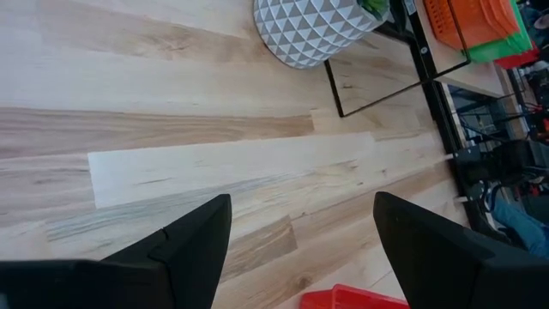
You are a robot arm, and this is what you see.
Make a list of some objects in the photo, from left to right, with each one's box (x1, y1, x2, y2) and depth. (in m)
white geometric plant pot: [254, 0, 389, 69], 0.331 m
orange plastic basket: [424, 0, 507, 50], 0.341 m
green plastic basket: [469, 0, 533, 63], 0.410 m
red plastic bin: [495, 43, 540, 70], 0.497 m

